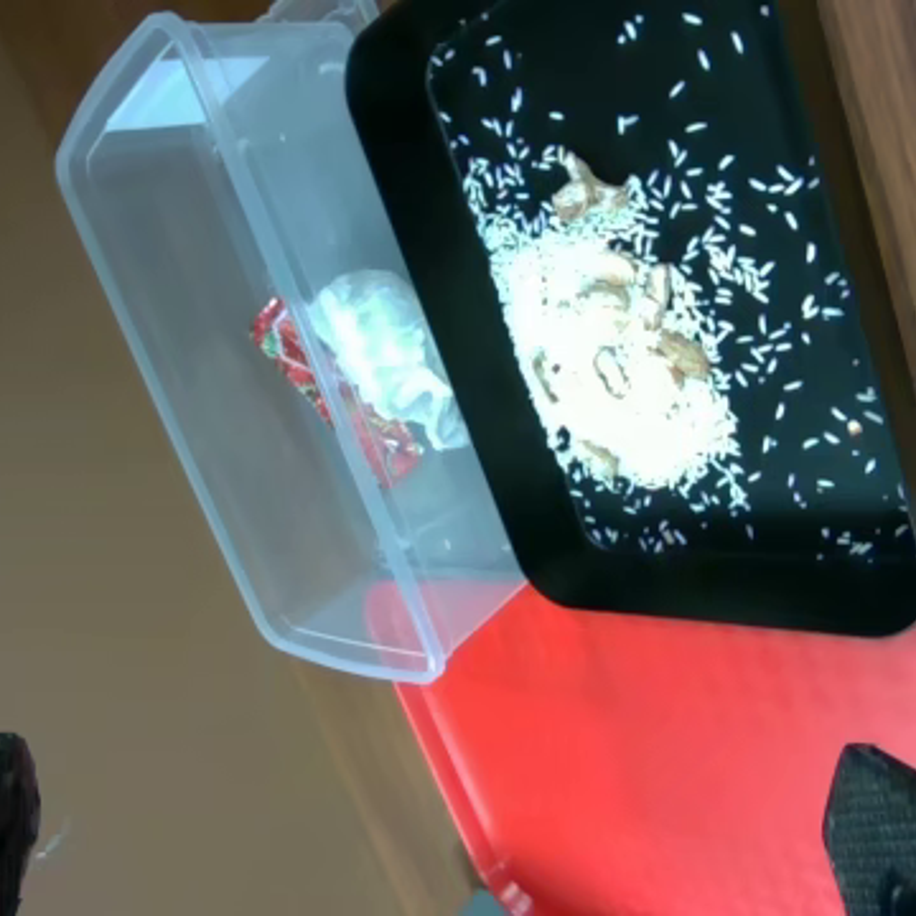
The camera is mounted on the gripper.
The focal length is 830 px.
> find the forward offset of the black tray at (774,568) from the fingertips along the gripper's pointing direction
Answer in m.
About 0.220 m.
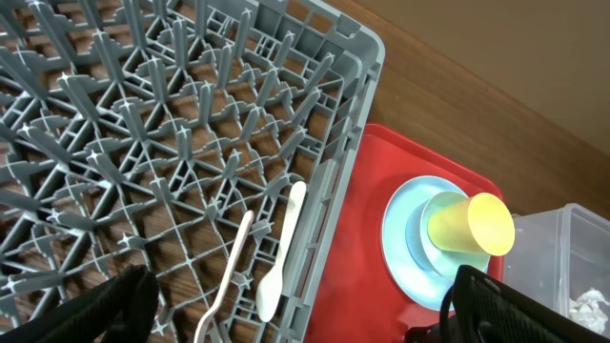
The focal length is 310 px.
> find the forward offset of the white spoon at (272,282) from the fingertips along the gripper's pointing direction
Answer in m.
About 0.173 m.
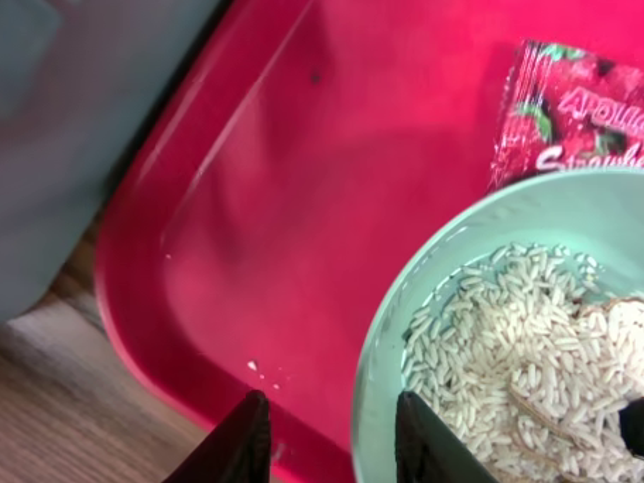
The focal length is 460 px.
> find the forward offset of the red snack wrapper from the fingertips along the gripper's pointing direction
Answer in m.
About 0.082 m.
